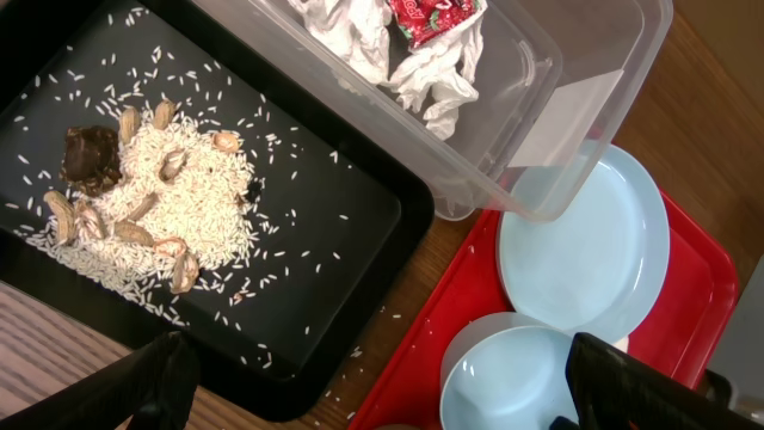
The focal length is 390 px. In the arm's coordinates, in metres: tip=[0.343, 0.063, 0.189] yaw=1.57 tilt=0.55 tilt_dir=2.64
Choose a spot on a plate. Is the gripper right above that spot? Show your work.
Plate: at (581, 262)
Spot straight below the gripper: (304, 265)
Error right in the picture ≈ 0.251 m
Error up in the picture ≈ -0.003 m
Picture right, in the arm's axes = (cos(yaw), sin(yaw)) = (cos(1.57), sin(1.57)) = (0.001, 1.000)
Picture up, in the arm's axes = (-sin(yaw), cos(yaw)) = (-1.000, 0.001)
Move = error right * picture right + error up * picture up = 0.251 * (0.001, 1.000) + (-0.003) * (-1.000, 0.001) = (0.003, 0.251) m
Goal = tip + move = (0.343, 0.063) + (0.003, 0.251) = (0.346, 0.314) m
Distance to move = sqrt(0.003^2 + 0.251^2) = 0.251 m
Lined up (within 0.02 m)? 0.251 >= 0.02, so no
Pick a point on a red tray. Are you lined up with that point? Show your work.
Red tray: at (672, 342)
Spot straight below the gripper: (304, 265)
Error right in the picture ≈ 0.370 m
Error up in the picture ≈ -0.087 m
Picture right, in the arm's axes = (cos(yaw), sin(yaw)) = (cos(1.57), sin(1.57)) = (0.001, 1.000)
Picture up, in the arm's axes = (-sin(yaw), cos(yaw)) = (-1.000, 0.001)
Move = error right * picture right + error up * picture up = 0.370 * (0.001, 1.000) + (-0.087) * (-1.000, 0.001) = (0.087, 0.370) m
Goal = tip + move = (0.343, 0.063) + (0.087, 0.370) = (0.430, 0.433) m
Distance to move = sqrt(0.087^2 + 0.370^2) = 0.380 m
Lined up (within 0.02 m)? 0.380 >= 0.02, so no
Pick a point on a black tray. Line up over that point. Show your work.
Black tray: at (359, 186)
Spot straight below the gripper: (304, 265)
Error right in the picture ≈ 0.041 m
Error up in the picture ≈ 0.059 m
Picture right, in the arm's axes = (cos(yaw), sin(yaw)) = (cos(1.57), sin(1.57)) = (0.001, 1.000)
Picture up, in the arm's axes = (-sin(yaw), cos(yaw)) = (-1.000, 0.001)
Move = error right * picture right + error up * picture up = 0.041 * (0.001, 1.000) + 0.059 * (-1.000, 0.001) = (-0.059, 0.041) m
Goal = tip + move = (0.343, 0.063) + (-0.059, 0.041) = (0.284, 0.104) m
Distance to move = sqrt((-0.059)^2 + 0.041^2) = 0.072 m
Lined up already (within 0.02 m)? 0.072 >= 0.02, so no
